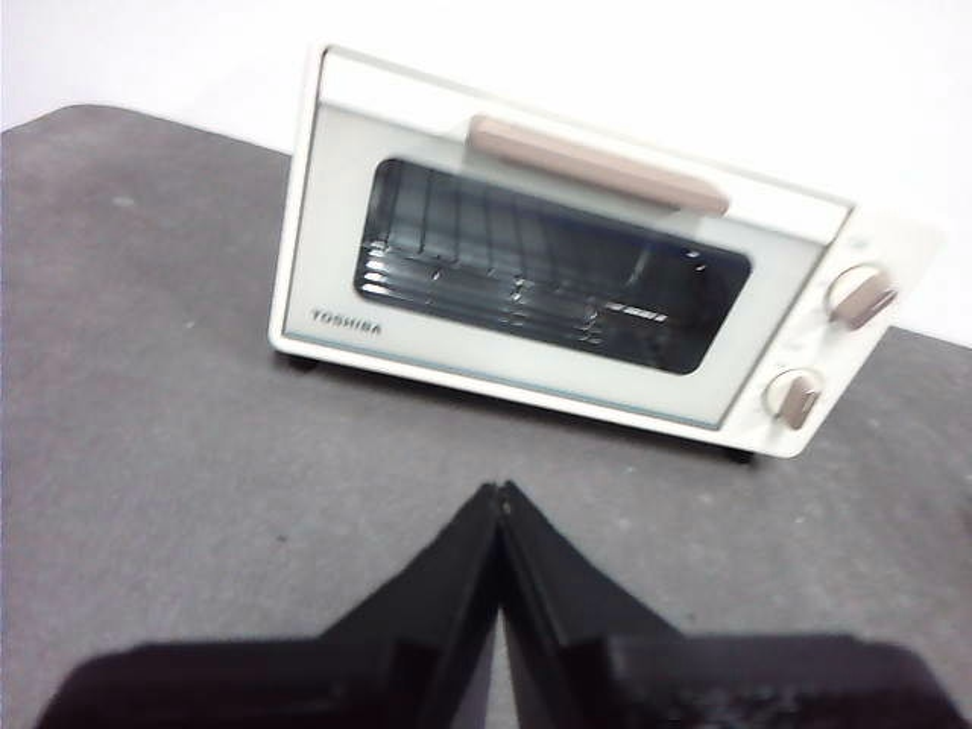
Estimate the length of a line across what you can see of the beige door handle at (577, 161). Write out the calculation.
Physical size ~ 13.5 cm
Opposite edges: (470, 130), (727, 206)
Size in the image = sqrt((727 - 470)**2 + (206 - 130)**2) = 268 px
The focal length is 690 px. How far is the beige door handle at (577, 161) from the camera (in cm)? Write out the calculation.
Distance = focal length * physical size / size in the image = 690 * 13.5 / 268 = 34.8 cm
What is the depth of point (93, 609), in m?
0.28
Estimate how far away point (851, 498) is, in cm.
50.9
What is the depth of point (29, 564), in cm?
28.9
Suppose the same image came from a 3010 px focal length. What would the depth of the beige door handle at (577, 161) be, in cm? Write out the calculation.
Distance = focal length * physical size / size in the image = 3010 * 13.5 / 268 = 151.6 cm
